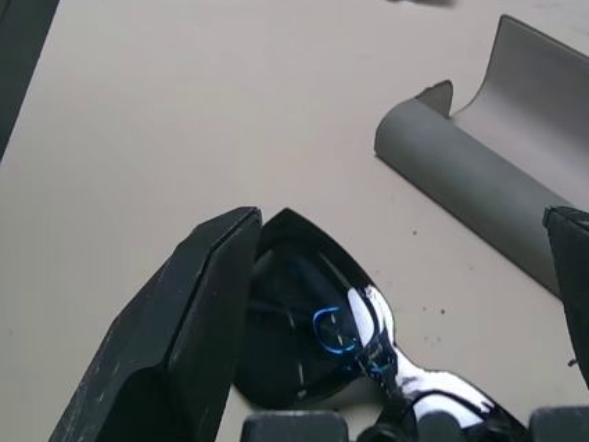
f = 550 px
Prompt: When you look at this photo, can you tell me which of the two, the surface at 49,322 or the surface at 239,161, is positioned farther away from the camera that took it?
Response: surface at 239,161

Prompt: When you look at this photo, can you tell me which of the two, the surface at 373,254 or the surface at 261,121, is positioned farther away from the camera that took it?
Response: surface at 261,121

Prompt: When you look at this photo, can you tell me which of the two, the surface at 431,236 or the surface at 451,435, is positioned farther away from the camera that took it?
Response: surface at 431,236

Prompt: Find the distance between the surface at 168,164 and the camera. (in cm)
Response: 23.7

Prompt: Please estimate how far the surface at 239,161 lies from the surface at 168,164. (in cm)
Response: 3.0

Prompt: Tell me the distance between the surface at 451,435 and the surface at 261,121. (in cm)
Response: 22.0

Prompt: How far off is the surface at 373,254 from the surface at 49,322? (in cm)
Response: 11.4

